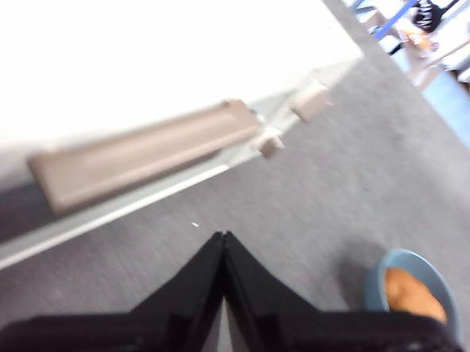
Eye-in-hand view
The off-center distance of the blue bowl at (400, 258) from the gripper centerline is 22 cm to the right.
In the wrist camera image, pointing straight at the blue bowl requires the gripper to move down.
Only counting the approach direction, the blue bowl is forward of the fingertip plane by 27 cm.
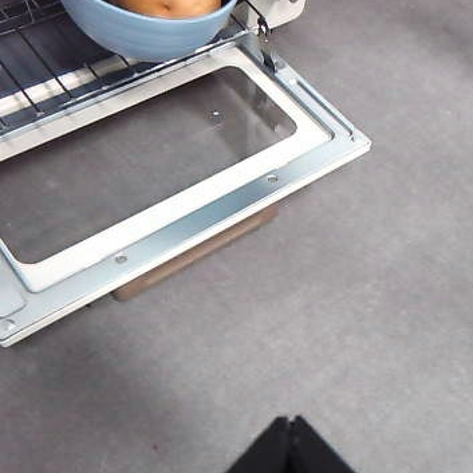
The off-center distance of the blue bowl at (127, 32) from the gripper centerline is 11 cm to the left.
In the wrist camera image, pointing straight at the blue bowl requires the gripper to move up.
Only counting the approach direction, the oven is forward of the fingertip plane by 37 cm.
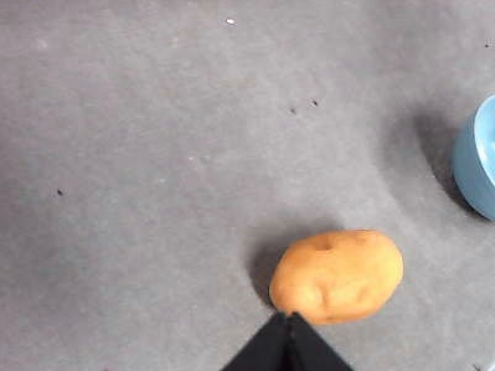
The off-center distance of the potato from the gripper centerline is 3 cm to the right.
Only counting the approach direction, the potato is forward of the fingertip plane by 21 cm.
